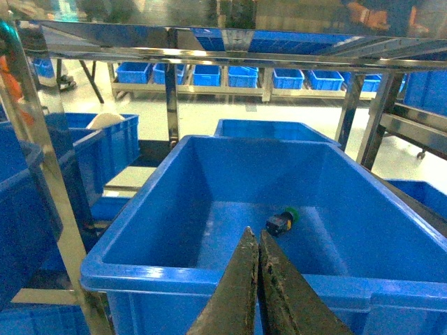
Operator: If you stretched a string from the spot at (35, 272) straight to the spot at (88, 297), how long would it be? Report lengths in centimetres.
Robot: About 11 cm
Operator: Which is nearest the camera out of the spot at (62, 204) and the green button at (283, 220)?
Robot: The spot at (62, 204)
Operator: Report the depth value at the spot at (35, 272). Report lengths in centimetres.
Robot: About 45 cm
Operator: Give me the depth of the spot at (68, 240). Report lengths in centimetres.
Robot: About 37 cm
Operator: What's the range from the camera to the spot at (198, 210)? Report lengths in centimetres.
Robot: About 66 cm
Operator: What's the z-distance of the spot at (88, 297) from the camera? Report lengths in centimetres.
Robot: About 42 cm
